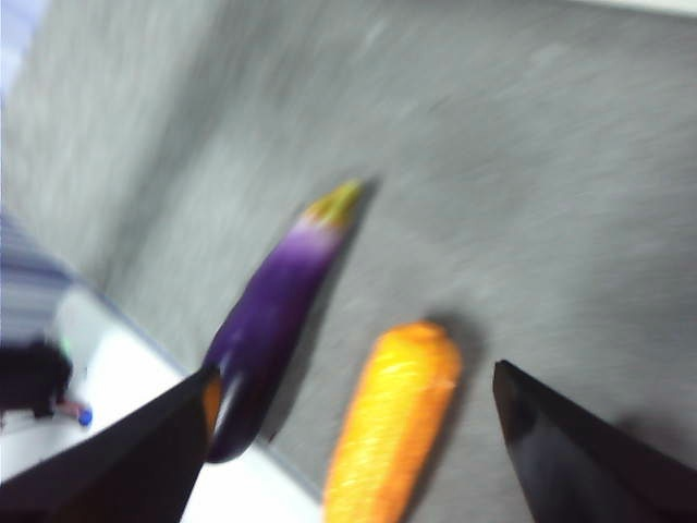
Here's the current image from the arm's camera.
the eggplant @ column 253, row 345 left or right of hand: Left
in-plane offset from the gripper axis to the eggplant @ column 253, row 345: 3 inches left, 4 inches down
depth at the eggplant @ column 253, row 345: 12 inches
